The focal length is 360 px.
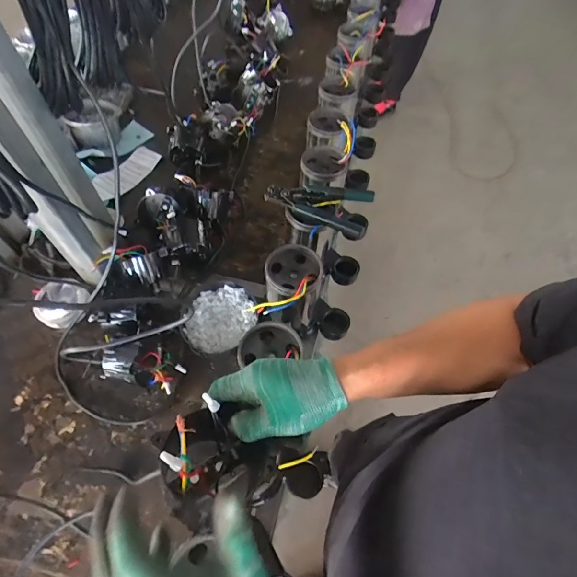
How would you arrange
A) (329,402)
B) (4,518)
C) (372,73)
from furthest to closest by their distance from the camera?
(372,73) → (4,518) → (329,402)

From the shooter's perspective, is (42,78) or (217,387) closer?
(217,387)

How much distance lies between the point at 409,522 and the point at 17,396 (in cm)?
65.8

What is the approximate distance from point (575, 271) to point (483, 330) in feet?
5.74

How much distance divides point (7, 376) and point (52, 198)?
357mm

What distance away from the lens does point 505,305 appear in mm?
399

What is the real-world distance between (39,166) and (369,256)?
1334 mm

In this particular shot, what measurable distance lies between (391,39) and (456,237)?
0.85 meters

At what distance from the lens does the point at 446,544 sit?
25.9 centimetres

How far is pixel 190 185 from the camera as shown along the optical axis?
79.2cm

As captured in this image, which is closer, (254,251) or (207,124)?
(254,251)

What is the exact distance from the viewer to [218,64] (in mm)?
1113

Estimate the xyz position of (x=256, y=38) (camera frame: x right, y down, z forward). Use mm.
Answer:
(-99, -766, 1118)

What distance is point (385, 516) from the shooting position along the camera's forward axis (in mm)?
328

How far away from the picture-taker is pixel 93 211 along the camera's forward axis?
0.62m

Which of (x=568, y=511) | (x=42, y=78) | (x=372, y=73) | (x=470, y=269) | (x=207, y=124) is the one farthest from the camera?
(x=470, y=269)

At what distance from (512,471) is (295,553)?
3.944 ft

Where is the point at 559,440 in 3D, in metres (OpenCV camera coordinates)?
(0.159, 0.090, 0.215)

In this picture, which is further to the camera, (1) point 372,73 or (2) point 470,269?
(2) point 470,269

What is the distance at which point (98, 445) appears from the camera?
0.60m

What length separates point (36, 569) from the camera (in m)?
0.52

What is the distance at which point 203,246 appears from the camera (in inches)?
28.40

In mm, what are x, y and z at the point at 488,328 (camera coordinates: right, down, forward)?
(211, 43, 385)
